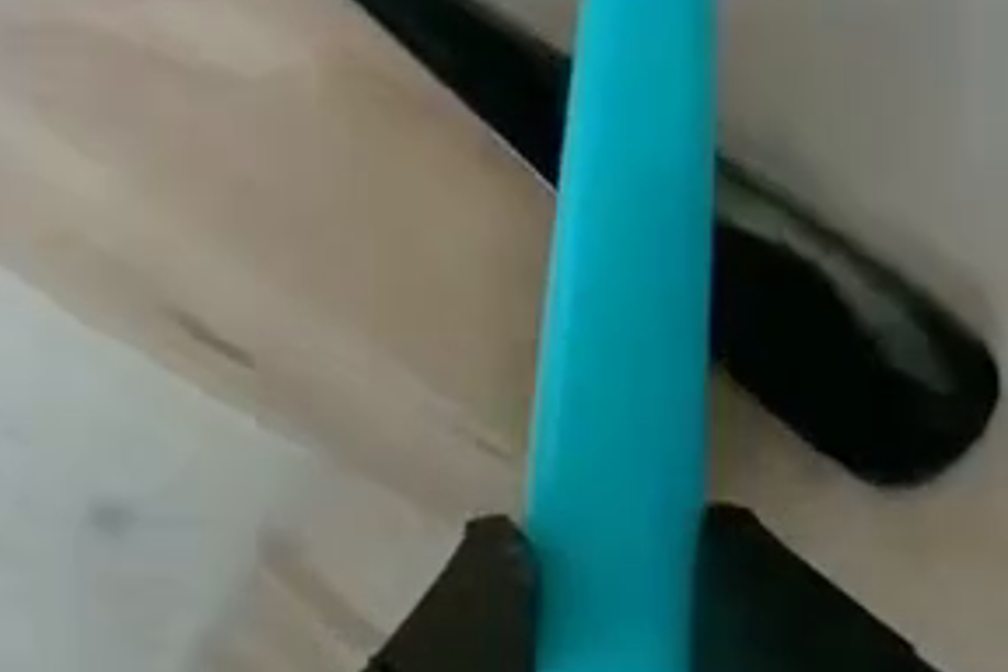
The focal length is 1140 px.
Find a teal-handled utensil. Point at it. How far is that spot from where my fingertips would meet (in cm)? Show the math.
Where the fingertips would meet: pixel (594, 562), depth ≈ 11.0 cm
Teal-handled utensil: pixel (614, 470), depth ≈ 9.5 cm
Ahead = object depth - fingertip depth = 9.5 - 11.0 = -1.5 cm
Right of the fingertips ≈ 0.0 cm
Down from the fingertips ≈ -1.0 cm
Distance = √(ahead² + right² + down²) = √((-1.5)² + 0.0² + (-1.0)²) = 1.8 cm
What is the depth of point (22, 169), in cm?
11.4
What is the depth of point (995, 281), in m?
0.11
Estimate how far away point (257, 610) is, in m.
0.13
